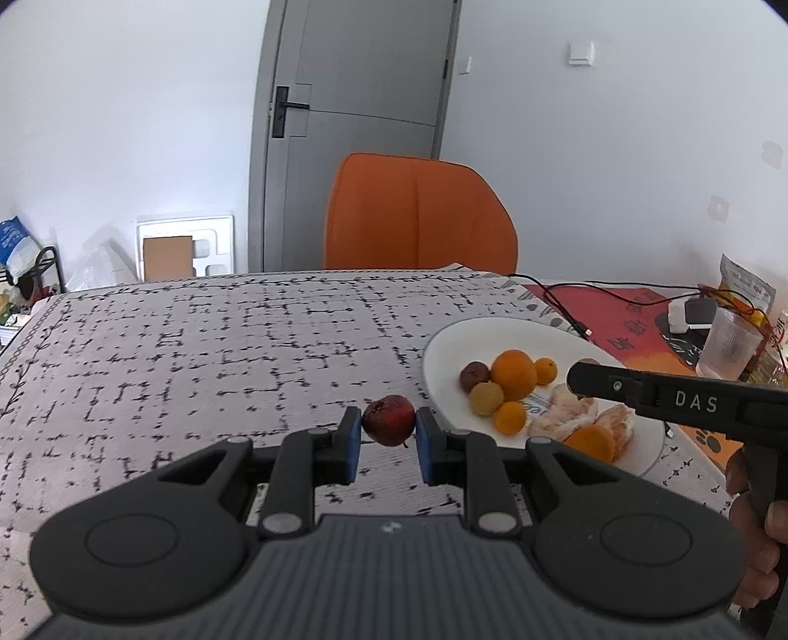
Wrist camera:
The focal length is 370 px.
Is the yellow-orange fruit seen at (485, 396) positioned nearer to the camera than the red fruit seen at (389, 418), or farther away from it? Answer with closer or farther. Farther
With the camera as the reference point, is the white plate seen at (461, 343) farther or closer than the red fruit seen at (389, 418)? Farther
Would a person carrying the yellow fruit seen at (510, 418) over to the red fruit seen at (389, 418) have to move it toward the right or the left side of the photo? Left
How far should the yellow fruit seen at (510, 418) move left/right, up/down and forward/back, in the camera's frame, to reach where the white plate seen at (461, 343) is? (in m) 0.025 meters left, 0.051 meters up, 0.065 meters forward
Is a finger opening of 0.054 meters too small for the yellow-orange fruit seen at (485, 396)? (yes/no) No
